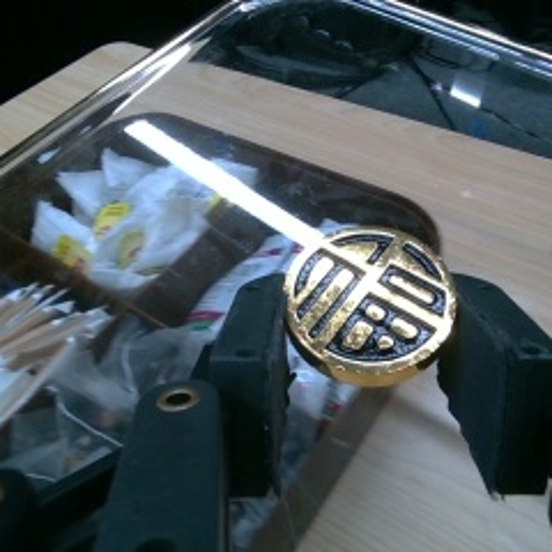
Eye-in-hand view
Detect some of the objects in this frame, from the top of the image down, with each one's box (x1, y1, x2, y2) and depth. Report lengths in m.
white plastic packet: [101, 147, 156, 205]; 0.338 m
white plastic packet: [55, 170, 106, 225]; 0.326 m
white plastic packet: [94, 198, 207, 274]; 0.291 m
white plastic packet: [30, 200, 97, 271]; 0.301 m
white plastic packet: [186, 235, 294, 340]; 0.257 m

